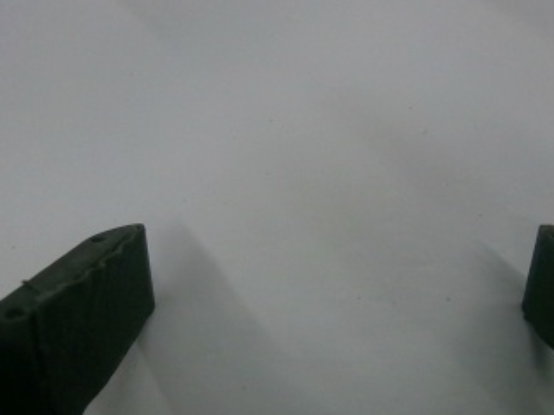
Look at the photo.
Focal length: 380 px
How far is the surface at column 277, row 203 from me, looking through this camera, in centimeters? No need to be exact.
~12cm
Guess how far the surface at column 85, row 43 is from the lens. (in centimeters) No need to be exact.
~15cm
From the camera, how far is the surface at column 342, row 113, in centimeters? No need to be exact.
~13cm
